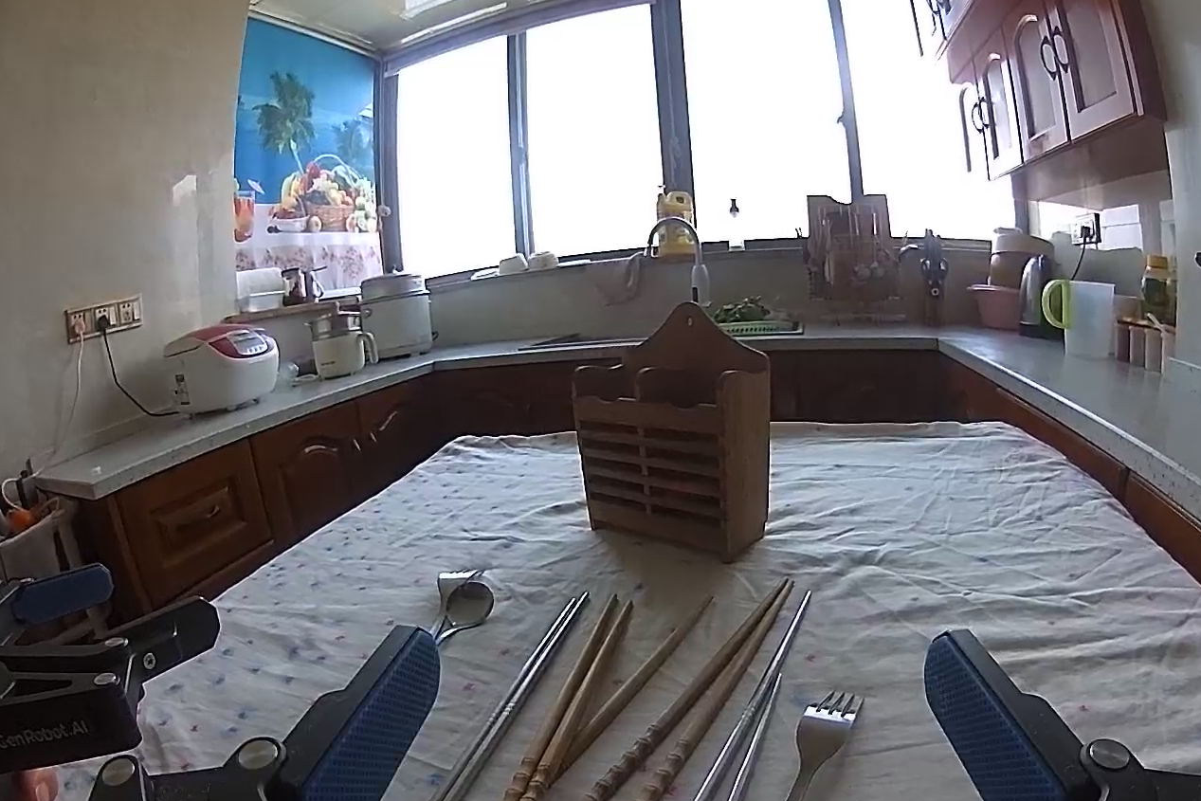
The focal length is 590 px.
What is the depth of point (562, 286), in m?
2.05
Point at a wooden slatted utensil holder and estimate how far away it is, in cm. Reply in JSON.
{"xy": [677, 461], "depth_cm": 42.8}
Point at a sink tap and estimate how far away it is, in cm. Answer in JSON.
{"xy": [701, 282], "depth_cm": 182.2}
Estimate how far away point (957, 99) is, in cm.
155.3
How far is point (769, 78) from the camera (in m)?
1.86
